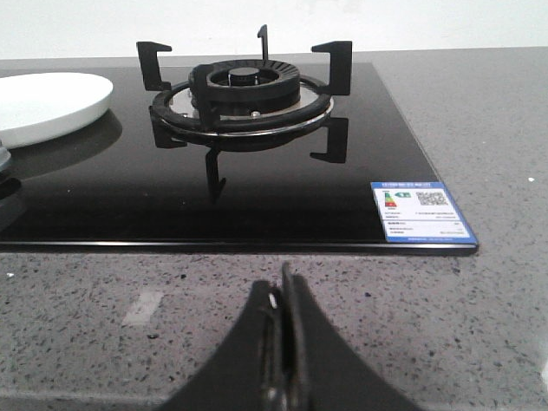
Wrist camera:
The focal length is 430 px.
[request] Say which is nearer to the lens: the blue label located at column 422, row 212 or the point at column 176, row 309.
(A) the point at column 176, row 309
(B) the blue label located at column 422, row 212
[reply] A
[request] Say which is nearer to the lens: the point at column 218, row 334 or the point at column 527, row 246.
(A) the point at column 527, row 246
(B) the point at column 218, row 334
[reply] B
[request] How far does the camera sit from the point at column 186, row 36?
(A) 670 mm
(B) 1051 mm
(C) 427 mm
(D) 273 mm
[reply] A
